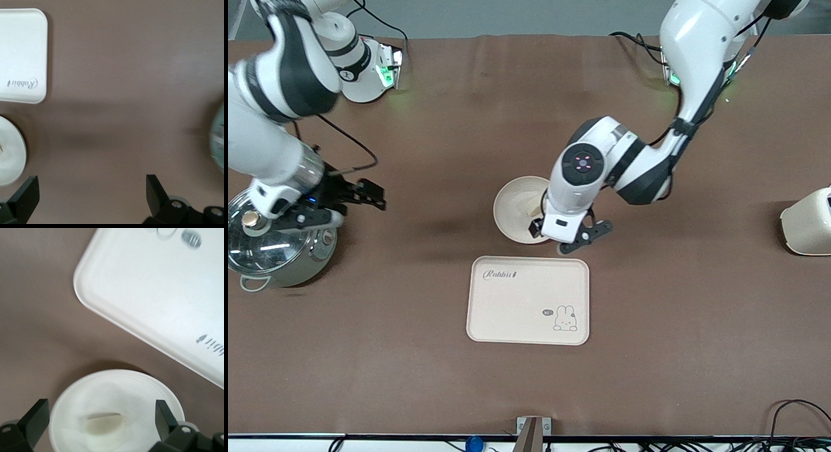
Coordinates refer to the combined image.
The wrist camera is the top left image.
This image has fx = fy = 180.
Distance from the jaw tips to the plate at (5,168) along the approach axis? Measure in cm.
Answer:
32.8
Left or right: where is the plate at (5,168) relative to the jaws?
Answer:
left
